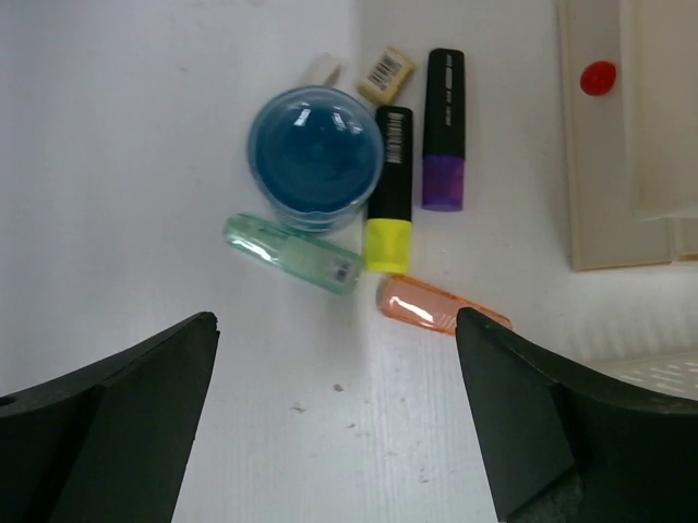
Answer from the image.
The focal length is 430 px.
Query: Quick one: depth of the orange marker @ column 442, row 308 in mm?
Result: ~261 millimeters
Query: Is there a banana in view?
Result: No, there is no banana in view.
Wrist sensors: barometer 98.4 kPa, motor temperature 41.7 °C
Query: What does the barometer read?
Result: 98.4 kPa
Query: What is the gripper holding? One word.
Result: Nothing
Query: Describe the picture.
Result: Two dark gripper fingers reach over a white surface with a round blue container, black markers with purple and yellow ends, translucent green and orange items, and pale containers at the right.
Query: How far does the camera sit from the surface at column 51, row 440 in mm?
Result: ~69 millimeters
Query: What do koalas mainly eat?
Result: Eucalyptus leaves
